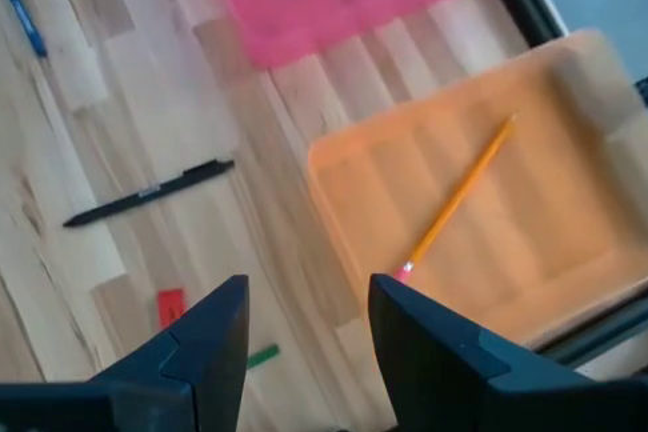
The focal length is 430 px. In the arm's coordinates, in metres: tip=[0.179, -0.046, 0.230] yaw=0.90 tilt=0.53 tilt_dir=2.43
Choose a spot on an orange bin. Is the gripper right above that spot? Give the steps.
Orange bin: at (566, 228)
Where the gripper would land: (278, 293)
Gap right in the picture ≈ 0.251 m
Gap up in the picture ≈ 0.057 m
Picture right, in the arm's axes = (cos(yaw), sin(yaw)) = (cos(0.90), sin(0.90)) = (0.622, 0.783)
Picture up, in the arm's axes = (-sin(yaw), cos(yaw)) = (-0.783, 0.622)
Move = gap right × picture right + gap up × picture up = 0.251 × (0.622, 0.783) + 0.057 × (-0.783, 0.622) = (0.111, 0.232) m
Target = tip + move = (0.179, -0.046) + (0.111, 0.232) = (0.290, 0.186) m
Distance to move = √(0.111² + 0.232²) = 0.257 m
Lined up (within 0.02 m)? 0.257 ≥ 0.02, so no
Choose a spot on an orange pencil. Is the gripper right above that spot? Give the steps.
Orange pencil: at (503, 132)
Where the gripper would land: (278, 293)
Gap right in the picture ≈ 0.196 m
Gap up in the picture ≈ 0.140 m
Picture right, in the arm's axes = (cos(yaw), sin(yaw)) = (cos(0.90), sin(0.90)) = (0.622, 0.783)
Picture up, in the arm's axes = (-sin(yaw), cos(yaw)) = (-0.783, 0.622)
Move = gap right × picture right + gap up × picture up = 0.196 × (0.622, 0.783) + 0.140 × (-0.783, 0.622) = (0.012, 0.241) m
Target = tip + move = (0.179, -0.046) + (0.012, 0.241) = (0.191, 0.195) m
Distance to move = √(0.012² + 0.241²) = 0.241 m
Lined up (within 0.02 m)? 0.241 ≥ 0.02, so no
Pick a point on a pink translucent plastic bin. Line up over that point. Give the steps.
Pink translucent plastic bin: at (284, 6)
Where the gripper would land: (278, 293)
Gap right in the picture ≈ 0.004 m
Gap up in the picture ≈ 0.256 m
Picture right, in the arm's axes = (cos(yaw), sin(yaw)) = (cos(0.90), sin(0.90)) = (0.622, 0.783)
Picture up, in the arm's axes = (-sin(yaw), cos(yaw)) = (-0.783, 0.622)
Move = gap right × picture right + gap up × picture up = 0.004 × (0.622, 0.783) + 0.256 × (-0.783, 0.622) = (-0.198, 0.162) m
Target = tip + move = (0.179, -0.046) + (-0.198, 0.162) = (-0.019, 0.116) m
Distance to move = √((-0.198)² + 0.162²) = 0.256 m
Lined up before the move (within 0.02 m)? 0.256 ≥ 0.02, so no
